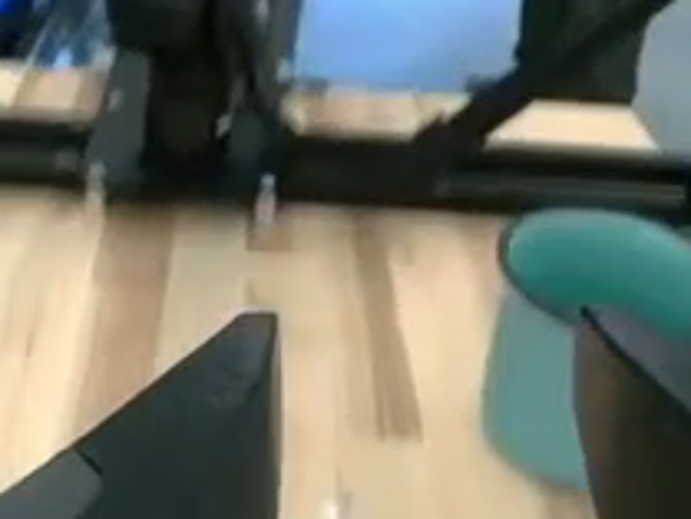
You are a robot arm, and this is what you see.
Camera-wise, the point at (57, 477) or the point at (77, 150), which is closer?
The point at (57, 477)
Please tell me the depth of the point at (444, 371) as seen from the camera.
576 mm
Which is closer to where the photo was taken from, the point at (180, 120) or the point at (24, 90)?
The point at (180, 120)
Estimate the distance from the camera to the point at (219, 262).
635 mm
What's the camera's distance to the point at (252, 137)?
693 mm
Taking depth into account, what's the distance between the point at (180, 120) and the point at (77, 150)?
79 mm
Checking: how far is the point at (219, 262) from the point at (57, 477)?
568 mm
